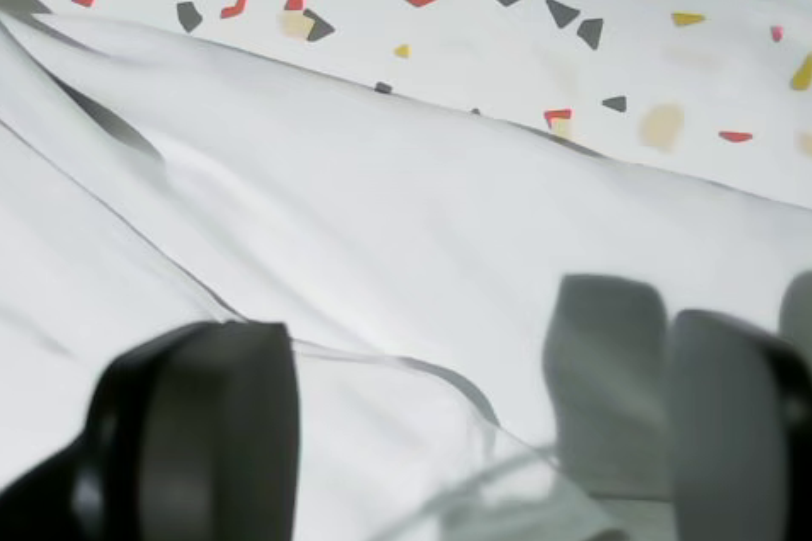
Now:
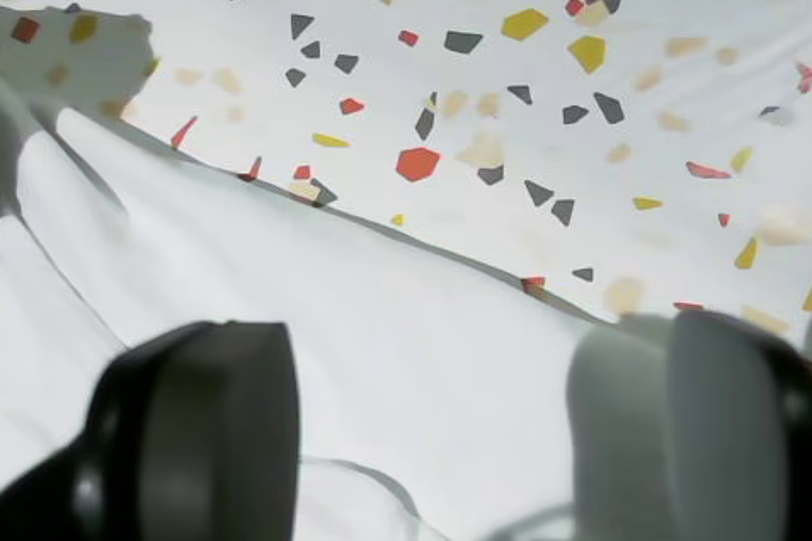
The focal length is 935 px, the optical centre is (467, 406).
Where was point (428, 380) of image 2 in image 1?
[442, 227]
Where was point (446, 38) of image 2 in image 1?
out of view
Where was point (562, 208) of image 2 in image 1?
[589, 29]
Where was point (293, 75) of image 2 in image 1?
out of view
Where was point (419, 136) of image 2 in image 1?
out of view
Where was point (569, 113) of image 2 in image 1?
out of view
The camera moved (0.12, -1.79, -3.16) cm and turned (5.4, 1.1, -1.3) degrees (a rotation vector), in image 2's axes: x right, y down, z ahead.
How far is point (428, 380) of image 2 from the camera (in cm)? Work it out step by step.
Same point in image 1: (442, 227)
Lens distortion: small
With the camera's turn undone = (442, 227) rotated by (-5.4, -1.1, 1.3) degrees = (427, 316)
Disparity in y = 316 - 380 = -64 px
Pixels from centre = 316 - 406 = -90 px
Depth = (focal length * move down - pixels from centre * move ahead) / disparity = (935 * (-1.79) - (-90) * (-3.16)) / (-64) = (-1673.65 - 284.4) / (-64) = -1958.05 / (-64) = 30.6 cm
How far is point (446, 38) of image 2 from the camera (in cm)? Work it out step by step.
Same point in image 1: out of view, so can't triangulate
Depth by eye ~ 34.5 cm
